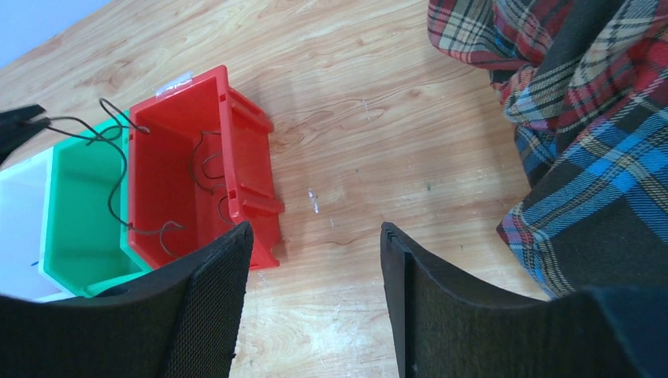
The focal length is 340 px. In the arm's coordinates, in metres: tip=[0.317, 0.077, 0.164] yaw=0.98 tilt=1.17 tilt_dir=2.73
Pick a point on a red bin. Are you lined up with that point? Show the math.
Red bin: pixel (154, 197)
Where the gripper would land if lowered vertically: (396, 254)
Error right in the image ≈ -0.220 m
Error up in the image ≈ 0.056 m
Image right, in the arm's axes = (cos(yaw), sin(yaw)) = (cos(0.98), sin(0.98)) = (0.557, 0.830)
Image up, in the arm's axes = (-sin(yaw), cos(yaw)) = (-0.830, 0.557)
Move = error right * image right + error up * image up = -0.220 * (0.557, 0.830) + 0.056 * (-0.830, 0.557) = (-0.169, -0.151) m
Goal = tip + move = (0.317, 0.077) + (-0.169, -0.151) = (0.148, -0.074) m
Distance to move = sqrt((-0.169)^2 + (-0.151)^2) = 0.227 m
Lined up (within 0.02 m)? 0.227 >= 0.02, so no
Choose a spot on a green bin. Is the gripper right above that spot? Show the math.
Green bin: pixel (79, 228)
Where the gripper would land if lowered vertically: (396, 254)
Error right in the image ≈ -0.337 m
Error up in the image ≈ 0.033 m
Image right, in the arm's axes = (cos(yaw), sin(yaw)) = (cos(0.98), sin(0.98)) = (0.557, 0.830)
Image up, in the arm's axes = (-sin(yaw), cos(yaw)) = (-0.830, 0.557)
Move = error right * image right + error up * image up = -0.337 * (0.557, 0.830) + 0.033 * (-0.830, 0.557) = (-0.215, -0.261) m
Goal = tip + move = (0.317, 0.077) + (-0.215, -0.261) = (0.102, -0.184) m
Distance to move = sqrt((-0.215)^2 + (-0.261)^2) = 0.338 m
Lined up (within 0.02 m)? 0.338 >= 0.02, so no
